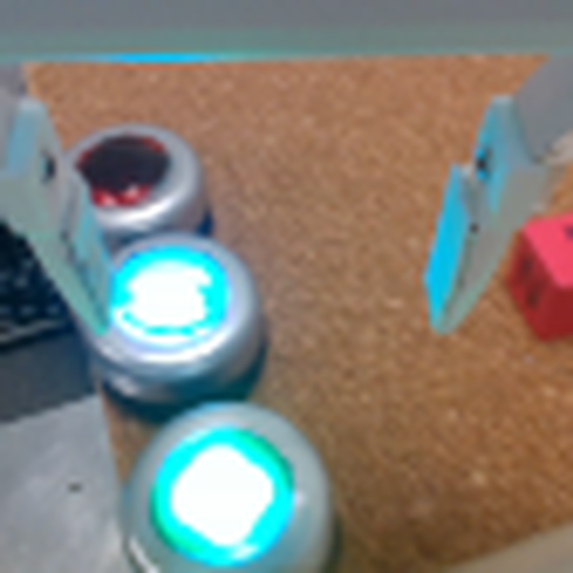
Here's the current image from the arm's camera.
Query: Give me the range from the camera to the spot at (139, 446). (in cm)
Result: Approx. 27.8 cm.
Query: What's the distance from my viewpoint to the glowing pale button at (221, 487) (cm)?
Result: Approx. 22.8 cm.
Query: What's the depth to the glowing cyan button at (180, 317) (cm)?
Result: Approx. 26.0 cm.
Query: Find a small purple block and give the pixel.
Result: Small purple block not visible.
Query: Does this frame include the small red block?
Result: Yes.
